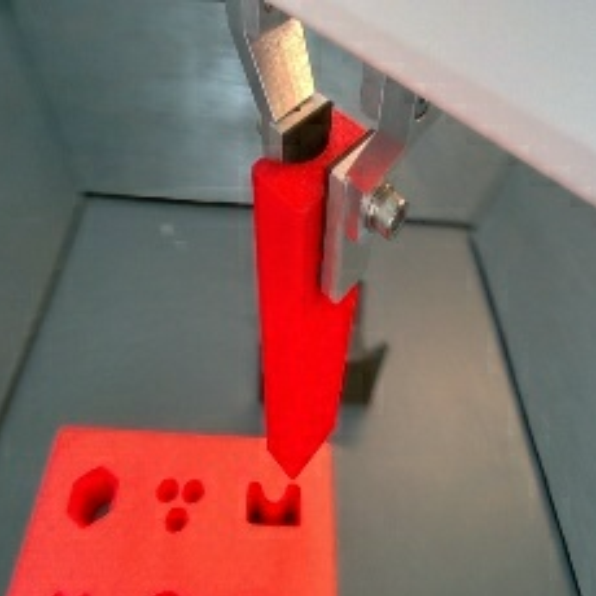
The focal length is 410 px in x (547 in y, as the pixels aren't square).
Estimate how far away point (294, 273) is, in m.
0.136
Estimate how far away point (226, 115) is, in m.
0.535
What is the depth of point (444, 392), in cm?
44.4
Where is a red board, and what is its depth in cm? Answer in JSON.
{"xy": [128, 529], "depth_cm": 30.3}
